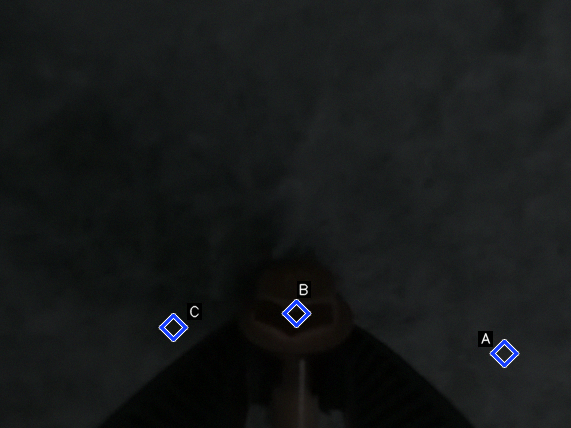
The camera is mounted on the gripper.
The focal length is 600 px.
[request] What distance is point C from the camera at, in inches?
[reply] 4.6
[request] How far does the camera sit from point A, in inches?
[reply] 4.5
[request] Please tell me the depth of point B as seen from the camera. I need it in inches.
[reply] 4.0
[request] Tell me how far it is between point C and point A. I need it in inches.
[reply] 2.5
